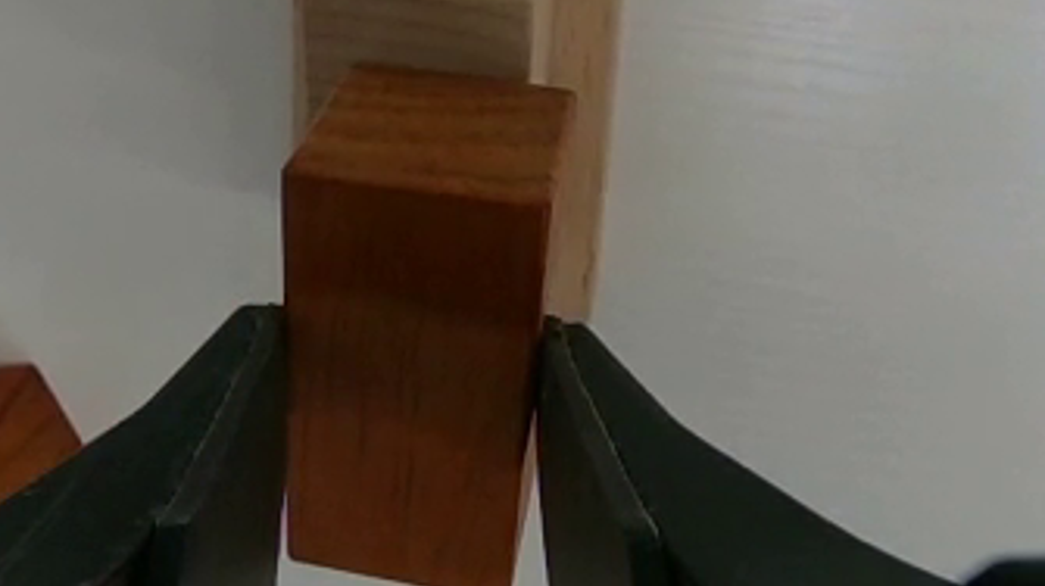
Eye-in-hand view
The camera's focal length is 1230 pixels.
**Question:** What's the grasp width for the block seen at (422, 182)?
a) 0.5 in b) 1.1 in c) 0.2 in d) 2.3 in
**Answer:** b)

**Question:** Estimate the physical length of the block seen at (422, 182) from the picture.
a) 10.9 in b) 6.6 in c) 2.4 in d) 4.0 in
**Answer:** c)

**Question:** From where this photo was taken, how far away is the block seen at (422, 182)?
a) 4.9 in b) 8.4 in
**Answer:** a)

